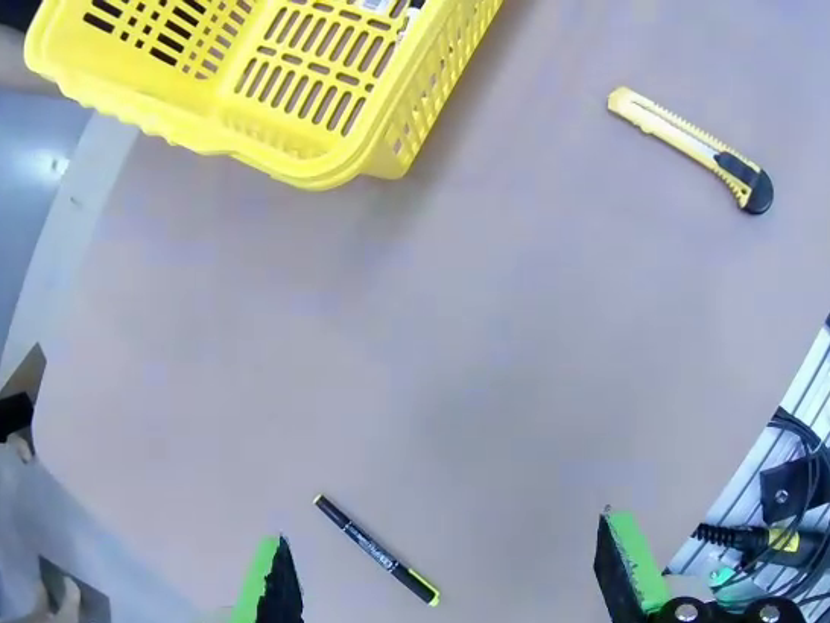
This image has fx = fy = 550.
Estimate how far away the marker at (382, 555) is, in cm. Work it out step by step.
Actual size ~ 13.4 cm
Edge pixels: (315, 500), (438, 601)
Size in pixels = sqrt((438 - 315)**2 + (601 - 500)**2) = 159 px
Depth = focal length * actual size / size in pixels = 550 * 13.4 / 159 = 46.4 cm
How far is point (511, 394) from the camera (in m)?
0.406
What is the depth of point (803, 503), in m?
0.478
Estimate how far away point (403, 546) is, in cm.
44.0
